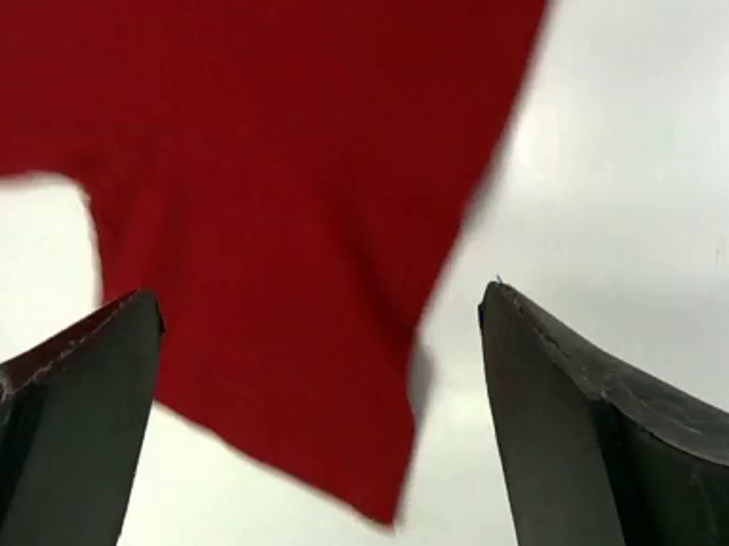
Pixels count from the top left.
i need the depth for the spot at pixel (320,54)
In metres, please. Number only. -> 0.298
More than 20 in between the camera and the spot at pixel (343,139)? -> nope
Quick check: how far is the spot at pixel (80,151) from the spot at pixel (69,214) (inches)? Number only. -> 1.4
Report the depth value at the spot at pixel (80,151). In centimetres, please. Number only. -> 36.6
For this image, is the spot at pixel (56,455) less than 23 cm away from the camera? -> yep
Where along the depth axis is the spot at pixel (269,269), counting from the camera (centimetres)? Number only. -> 32.9
